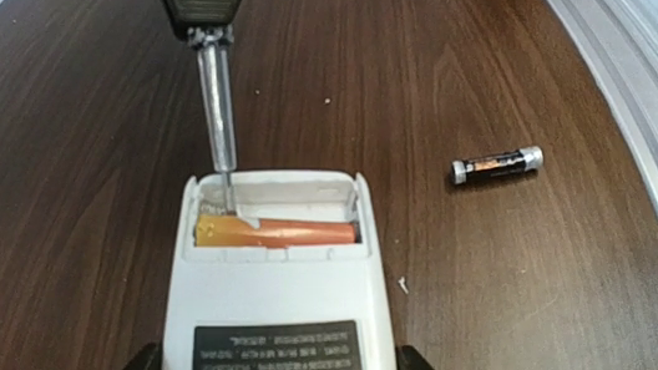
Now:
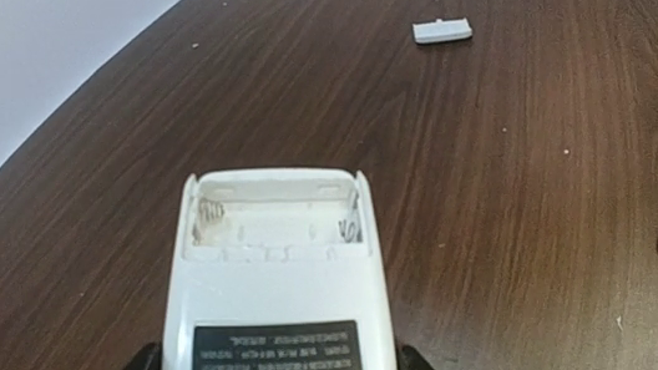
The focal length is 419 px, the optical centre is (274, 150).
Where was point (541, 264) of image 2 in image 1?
hidden
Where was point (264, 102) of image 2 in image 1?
[33, 116]
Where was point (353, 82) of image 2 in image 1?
[112, 77]
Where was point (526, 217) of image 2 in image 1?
hidden
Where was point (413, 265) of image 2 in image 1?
[157, 260]
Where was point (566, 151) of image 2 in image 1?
[327, 100]
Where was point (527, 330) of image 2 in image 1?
hidden
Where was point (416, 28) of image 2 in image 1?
hidden
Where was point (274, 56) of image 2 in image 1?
[48, 66]
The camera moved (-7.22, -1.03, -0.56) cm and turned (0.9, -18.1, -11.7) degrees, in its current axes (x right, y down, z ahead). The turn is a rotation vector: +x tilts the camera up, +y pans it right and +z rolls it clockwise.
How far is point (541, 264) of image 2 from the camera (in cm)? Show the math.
Same point in image 1: hidden, so can't triangulate
Depth ≈ 16.7 cm
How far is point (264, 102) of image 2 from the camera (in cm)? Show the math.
Same point in image 1: (33, 116)
Lens distortion: too large to triangulate
Depth ≈ 33.9 cm
